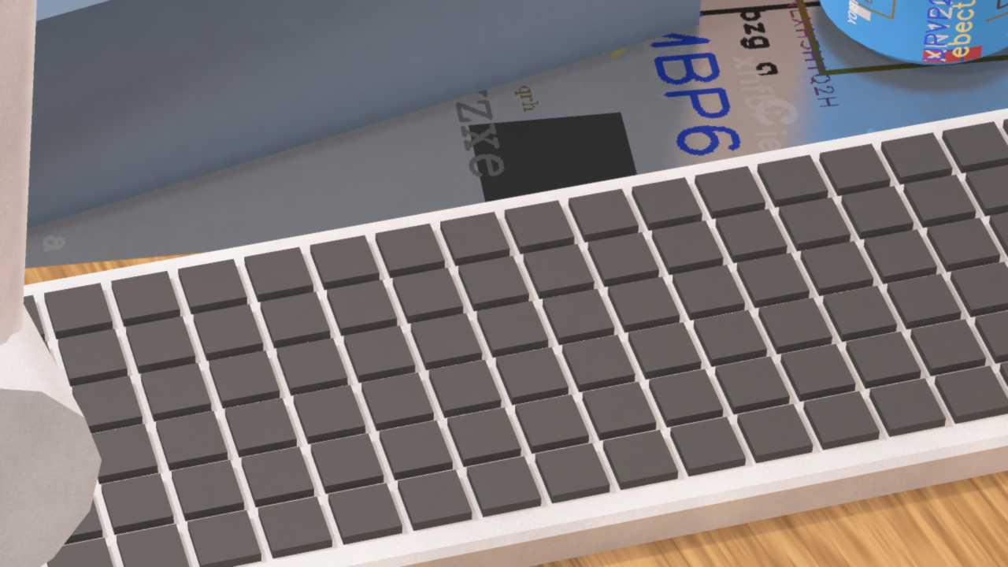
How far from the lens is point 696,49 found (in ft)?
4.01

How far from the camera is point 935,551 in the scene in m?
1.07

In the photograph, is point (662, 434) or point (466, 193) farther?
point (466, 193)

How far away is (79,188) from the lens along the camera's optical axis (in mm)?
1157

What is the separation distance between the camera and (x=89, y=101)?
113.7cm

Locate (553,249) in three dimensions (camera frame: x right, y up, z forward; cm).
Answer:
(1.4, 1.0, 113.1)

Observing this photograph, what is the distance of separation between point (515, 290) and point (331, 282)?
0.05 m

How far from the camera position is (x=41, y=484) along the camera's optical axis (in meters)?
0.84

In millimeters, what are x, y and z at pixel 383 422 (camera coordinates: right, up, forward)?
(-32, -37, 1081)

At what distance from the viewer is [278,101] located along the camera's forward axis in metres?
1.17

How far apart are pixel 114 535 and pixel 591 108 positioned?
0.23 meters

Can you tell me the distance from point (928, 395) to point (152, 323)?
0.701 feet

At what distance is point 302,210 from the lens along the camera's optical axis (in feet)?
3.83

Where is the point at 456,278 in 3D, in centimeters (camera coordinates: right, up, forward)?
(-1.3, 0.1, 112.6)

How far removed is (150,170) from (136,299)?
0.211ft

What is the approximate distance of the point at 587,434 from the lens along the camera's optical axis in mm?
1079

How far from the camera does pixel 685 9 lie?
122.3cm

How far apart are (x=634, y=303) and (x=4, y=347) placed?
318mm

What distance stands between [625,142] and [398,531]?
0.18 metres
